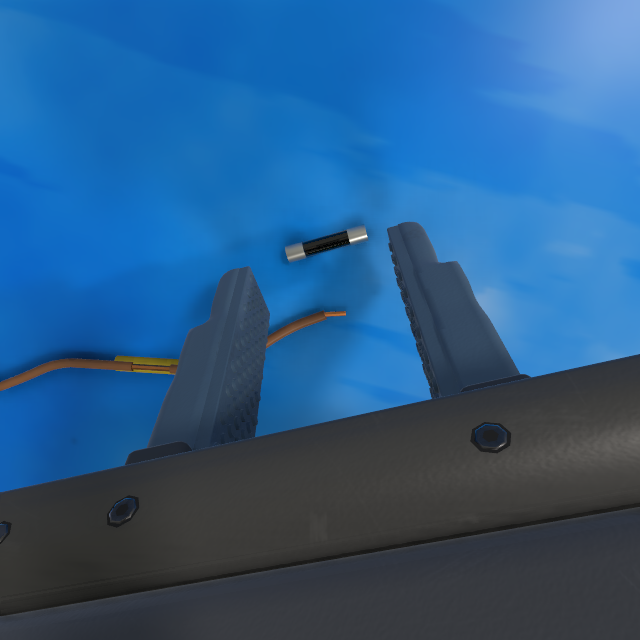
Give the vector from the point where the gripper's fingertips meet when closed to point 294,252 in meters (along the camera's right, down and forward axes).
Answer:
(-0.011, -0.009, 0.019)

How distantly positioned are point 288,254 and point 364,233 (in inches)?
1.12

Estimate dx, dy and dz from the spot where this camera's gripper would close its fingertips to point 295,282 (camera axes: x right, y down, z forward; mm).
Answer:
(-11, 1, 29)

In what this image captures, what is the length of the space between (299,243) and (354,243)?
20 millimetres

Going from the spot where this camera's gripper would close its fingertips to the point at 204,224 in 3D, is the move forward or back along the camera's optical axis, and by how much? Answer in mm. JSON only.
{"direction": "forward", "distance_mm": 26}

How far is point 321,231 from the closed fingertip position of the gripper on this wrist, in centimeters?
2.9

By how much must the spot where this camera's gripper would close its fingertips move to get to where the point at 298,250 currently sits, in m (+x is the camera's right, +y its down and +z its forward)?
(-0.010, -0.010, 0.019)

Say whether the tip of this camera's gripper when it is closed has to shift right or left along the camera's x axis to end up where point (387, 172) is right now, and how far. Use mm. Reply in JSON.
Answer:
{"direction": "right", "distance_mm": 22}

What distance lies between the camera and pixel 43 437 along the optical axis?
0.686 ft

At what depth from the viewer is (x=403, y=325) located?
0.599 feet

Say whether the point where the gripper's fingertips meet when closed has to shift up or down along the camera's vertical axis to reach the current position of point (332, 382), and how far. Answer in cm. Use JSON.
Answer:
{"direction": "down", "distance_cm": 4.1}

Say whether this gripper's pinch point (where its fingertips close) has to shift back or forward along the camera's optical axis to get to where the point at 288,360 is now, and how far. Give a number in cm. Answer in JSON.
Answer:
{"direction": "forward", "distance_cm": 3.8}

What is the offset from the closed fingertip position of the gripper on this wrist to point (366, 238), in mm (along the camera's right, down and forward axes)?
(15, -14, 17)

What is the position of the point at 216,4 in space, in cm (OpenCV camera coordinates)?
(-3.5, -10.5, 15.7)

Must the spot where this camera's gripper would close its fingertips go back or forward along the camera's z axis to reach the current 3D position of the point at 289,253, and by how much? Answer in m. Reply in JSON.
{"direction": "forward", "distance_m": 0.020}

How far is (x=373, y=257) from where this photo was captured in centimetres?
17.6

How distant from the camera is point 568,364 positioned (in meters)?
0.182

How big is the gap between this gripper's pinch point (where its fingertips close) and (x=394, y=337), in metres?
0.048

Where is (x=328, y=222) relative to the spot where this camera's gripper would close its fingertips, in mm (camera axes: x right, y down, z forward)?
(1, -21, 22)
